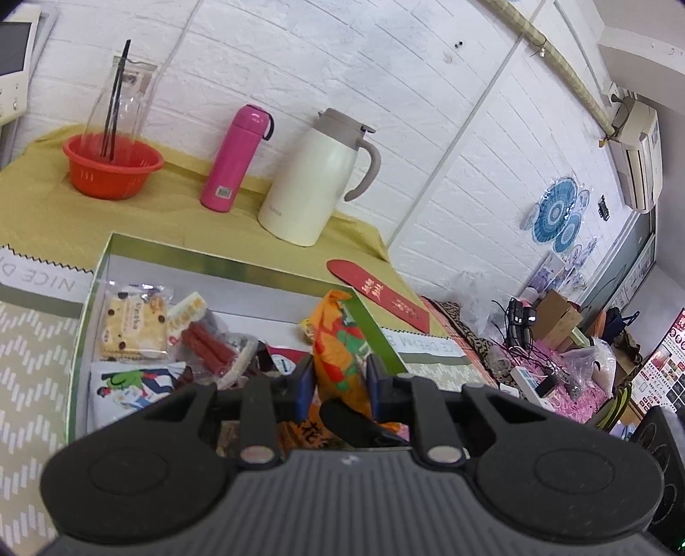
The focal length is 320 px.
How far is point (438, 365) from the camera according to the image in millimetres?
489

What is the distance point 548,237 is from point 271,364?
4.349 ft

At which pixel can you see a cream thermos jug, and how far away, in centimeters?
[319,177], 54.5 centimeters

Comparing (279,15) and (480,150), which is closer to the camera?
(279,15)

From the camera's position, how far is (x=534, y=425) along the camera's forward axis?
0.208 feet

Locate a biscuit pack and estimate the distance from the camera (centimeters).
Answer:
(135, 327), 22.0 centimeters

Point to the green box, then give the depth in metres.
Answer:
(240, 263), 0.298 metres

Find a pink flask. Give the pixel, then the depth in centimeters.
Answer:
[238, 158], 49.9 centimeters

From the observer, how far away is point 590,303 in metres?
1.978

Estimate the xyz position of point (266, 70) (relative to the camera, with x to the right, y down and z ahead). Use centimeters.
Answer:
(-16.0, -39.8, 47.9)

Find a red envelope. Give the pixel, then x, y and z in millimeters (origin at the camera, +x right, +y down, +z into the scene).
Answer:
[379,294], at (50, 19, 597)

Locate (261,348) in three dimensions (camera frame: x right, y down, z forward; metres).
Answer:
(-0.084, 0.059, 0.282)

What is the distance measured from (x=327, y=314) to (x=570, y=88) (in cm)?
117.7

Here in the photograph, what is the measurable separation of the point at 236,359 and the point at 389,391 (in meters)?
0.145

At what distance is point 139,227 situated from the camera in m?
0.360

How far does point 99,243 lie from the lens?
0.941 feet

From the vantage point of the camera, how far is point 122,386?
6.47 inches

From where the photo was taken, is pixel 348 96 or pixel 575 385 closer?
pixel 348 96

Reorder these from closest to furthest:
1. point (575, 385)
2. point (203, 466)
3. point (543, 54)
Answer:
point (203, 466)
point (543, 54)
point (575, 385)

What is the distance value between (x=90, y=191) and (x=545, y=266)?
1.617m

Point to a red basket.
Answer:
[114, 164]

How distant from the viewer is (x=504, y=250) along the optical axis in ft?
3.609

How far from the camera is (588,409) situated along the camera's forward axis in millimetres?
1044
